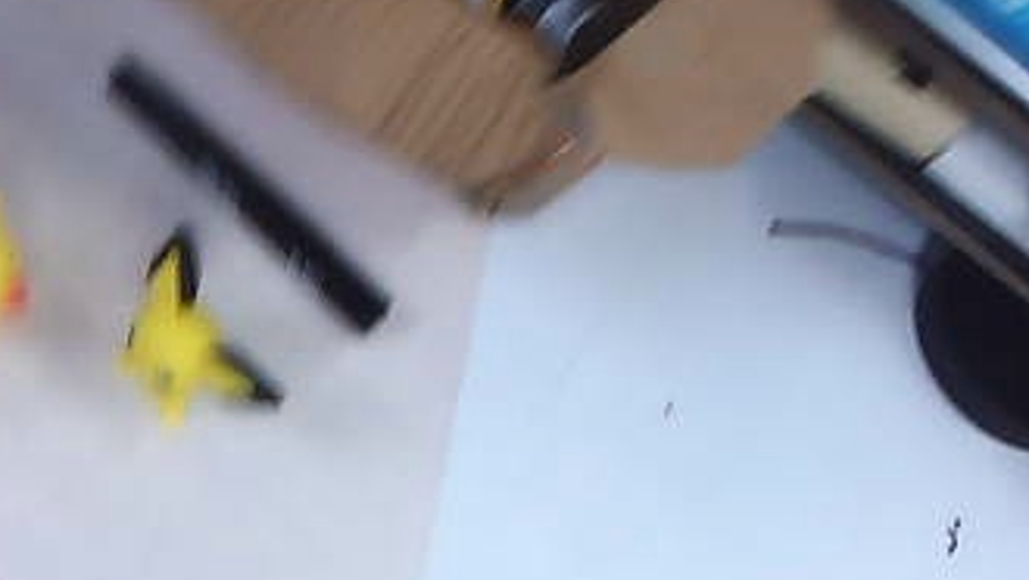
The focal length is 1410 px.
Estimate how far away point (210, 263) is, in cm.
53.4
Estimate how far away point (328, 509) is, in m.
0.505
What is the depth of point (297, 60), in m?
0.452
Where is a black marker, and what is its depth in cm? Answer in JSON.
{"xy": [141, 95], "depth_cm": 54.5}
